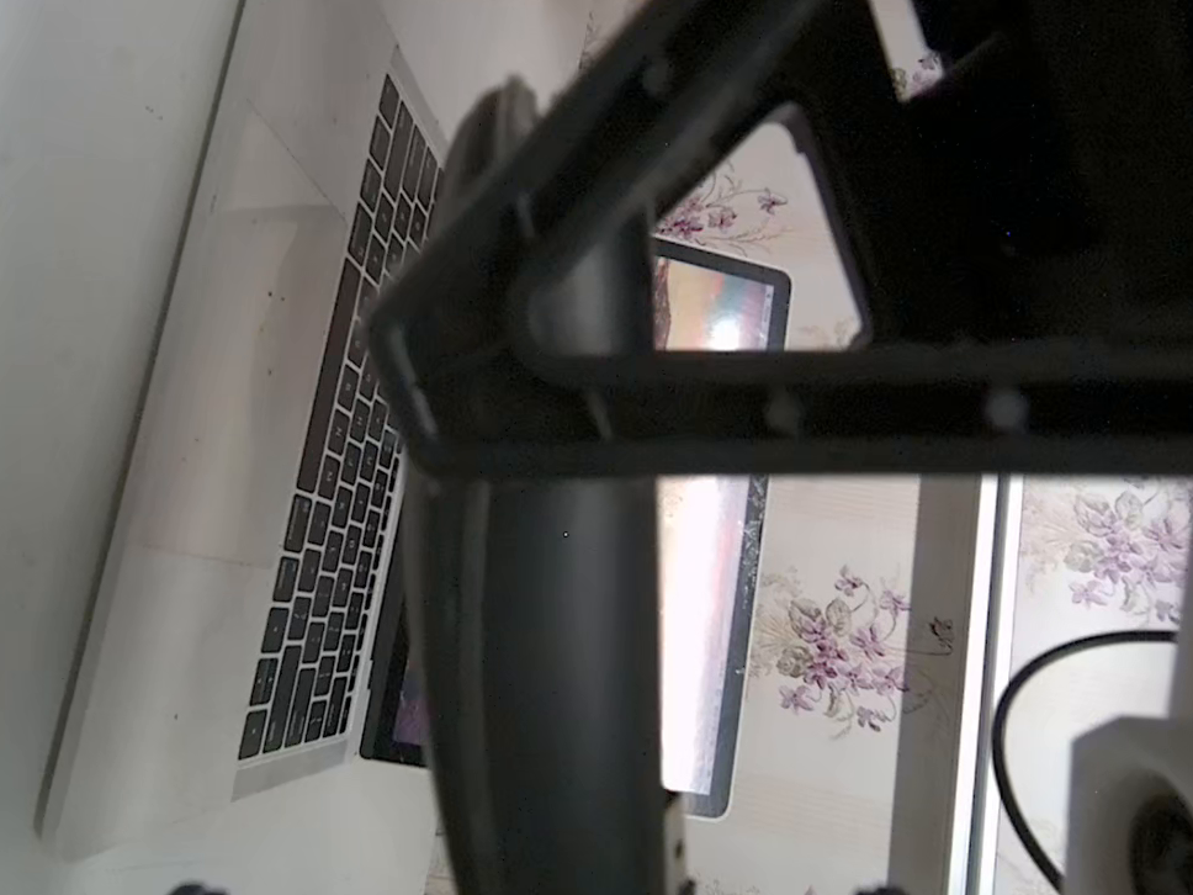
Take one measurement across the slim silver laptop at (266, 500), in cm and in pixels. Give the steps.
Real size: about 29.9 cm
Edges: (188, 816), (386, 21)
Size in the image = sqrt((386 - 188)^2 + (816 - 21)^2) = 819 px
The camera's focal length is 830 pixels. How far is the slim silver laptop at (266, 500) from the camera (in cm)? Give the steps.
Depth = focal length * real size / size in the image = 830 * 29.9 / 819 = 30.3 cm
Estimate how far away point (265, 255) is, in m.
0.29
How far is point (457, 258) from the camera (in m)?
0.06
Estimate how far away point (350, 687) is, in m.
0.41
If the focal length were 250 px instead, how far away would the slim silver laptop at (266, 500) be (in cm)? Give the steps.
Depth = focal length * real size / size in the image = 250 * 29.9 / 819 = 9.1 cm
